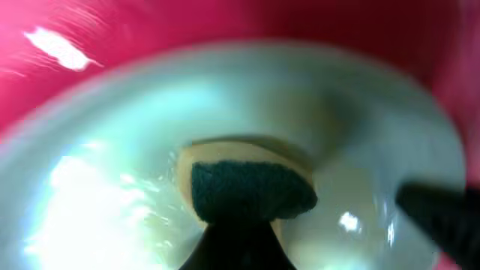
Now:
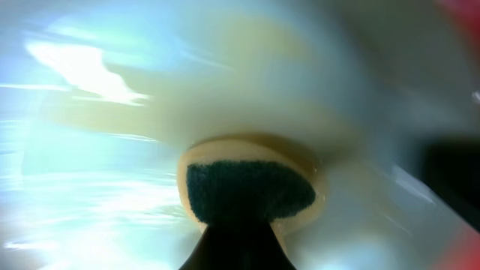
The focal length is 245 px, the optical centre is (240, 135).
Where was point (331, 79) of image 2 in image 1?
[417, 133]
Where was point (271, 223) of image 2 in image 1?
on the gripper
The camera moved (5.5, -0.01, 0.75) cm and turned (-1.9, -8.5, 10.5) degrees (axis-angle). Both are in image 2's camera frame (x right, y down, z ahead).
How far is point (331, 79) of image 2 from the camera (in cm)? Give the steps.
Same point in image 1: (417, 133)
Lens distortion: small
With the camera's turn undone = (417, 133) rotated by (1.9, 8.5, -10.5) degrees = (475, 84)
Disparity in x = 475 - 331 = 144 px
Pixels from centre = 475 - 240 = 235 px
Depth = (focal length · move right - pixels from centre · move ahead) / disparity = (245 · 5.5 - 235 · 0.75) / 144 = (1347.5 - 176.25) / 144 = 1171.25 / 144 = 8.1 cm
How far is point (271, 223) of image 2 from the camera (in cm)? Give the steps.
Same point in image 1: it moves with the camera, so can't triangulate
Estimated depth ≈ 9.4 cm
